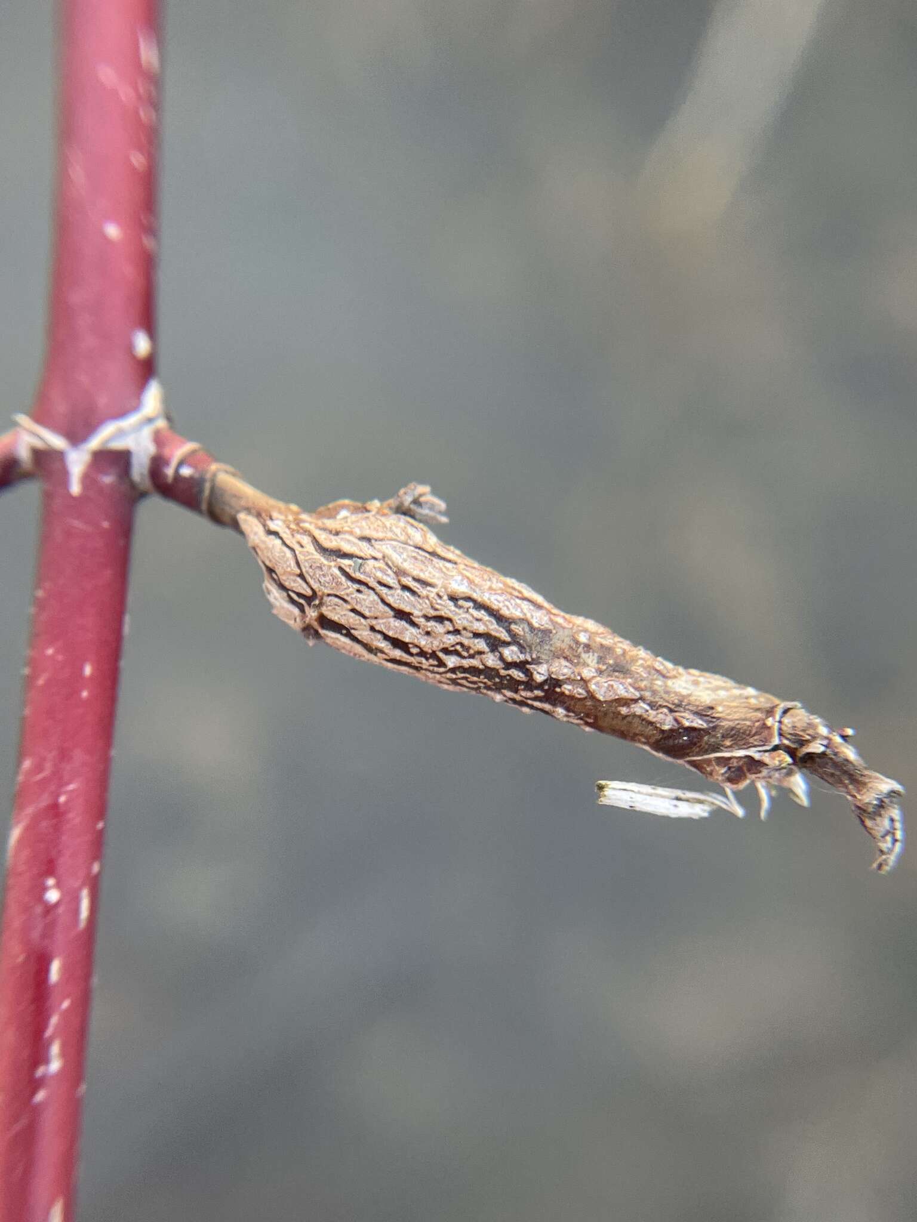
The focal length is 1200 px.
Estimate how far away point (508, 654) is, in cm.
4.3
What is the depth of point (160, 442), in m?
0.049
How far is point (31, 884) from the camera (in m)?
0.045
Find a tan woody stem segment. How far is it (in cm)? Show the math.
Pixel: (531, 645)
Endpoints: (208, 508), (898, 811)
Apparent size = √((898 − 208)² + (811 − 508)²) = 754 px
Real size ≈ 2.7 cm
Depth = focal length × real size / apparent size = 1200 × 2.7 / 754 = 4.3 cm
